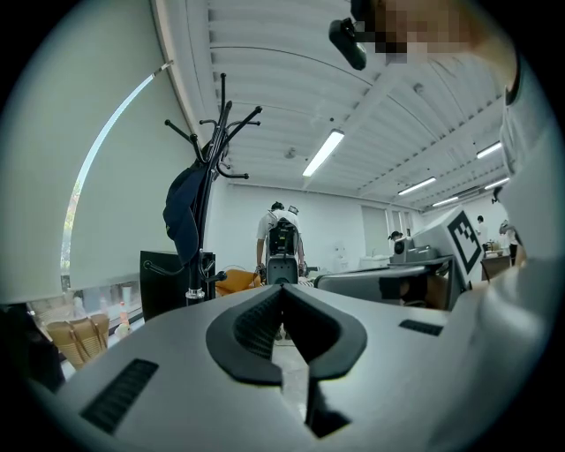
the dark blue umbrella located at (181, 216) camera distance:
0.28 m
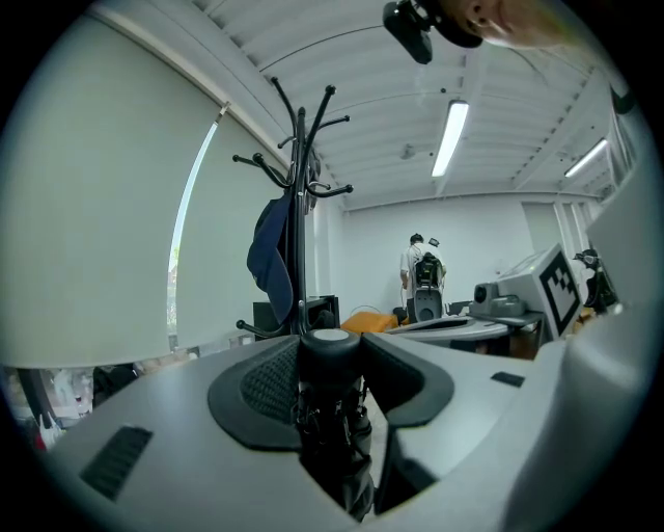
pixel (379, 130) camera distance:
1.47 m
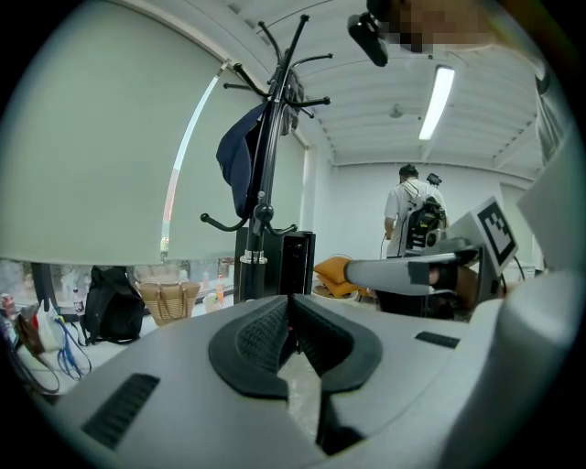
pixel (396, 269) camera distance:
0.10 m
